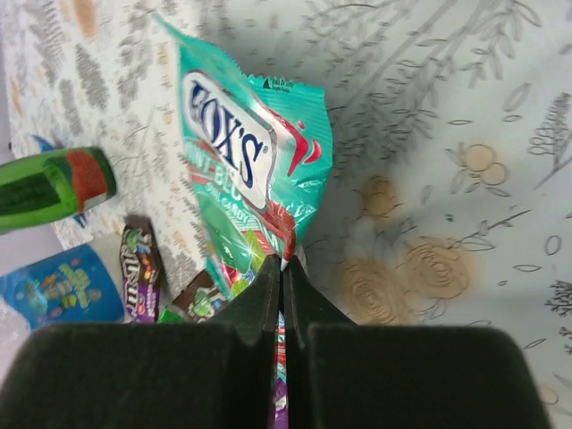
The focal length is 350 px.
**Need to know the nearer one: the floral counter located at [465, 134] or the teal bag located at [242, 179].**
floral counter

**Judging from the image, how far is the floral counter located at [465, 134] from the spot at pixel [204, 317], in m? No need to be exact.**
0.24

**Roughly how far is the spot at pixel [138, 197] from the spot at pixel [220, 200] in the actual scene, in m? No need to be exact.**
0.22

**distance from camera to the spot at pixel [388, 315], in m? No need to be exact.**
0.18

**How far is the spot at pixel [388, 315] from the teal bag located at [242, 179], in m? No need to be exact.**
0.10

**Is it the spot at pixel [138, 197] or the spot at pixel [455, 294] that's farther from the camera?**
spot at pixel [138, 197]

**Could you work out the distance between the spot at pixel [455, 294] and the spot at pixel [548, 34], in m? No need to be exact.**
0.10

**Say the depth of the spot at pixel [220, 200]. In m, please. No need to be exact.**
0.16

